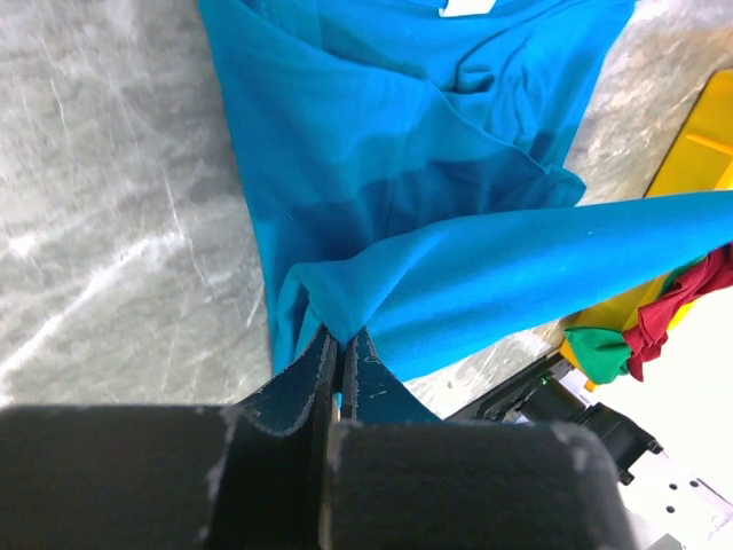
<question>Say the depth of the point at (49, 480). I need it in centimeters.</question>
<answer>3.0 centimeters.</answer>
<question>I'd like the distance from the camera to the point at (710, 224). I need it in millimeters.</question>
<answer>180 millimeters.</answer>
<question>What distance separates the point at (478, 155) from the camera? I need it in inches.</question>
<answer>8.9 inches.</answer>
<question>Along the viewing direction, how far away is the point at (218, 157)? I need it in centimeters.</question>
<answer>15.8 centimeters.</answer>
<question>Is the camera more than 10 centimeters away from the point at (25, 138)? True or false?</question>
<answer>True.</answer>
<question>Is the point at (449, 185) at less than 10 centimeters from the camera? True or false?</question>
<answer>False.</answer>
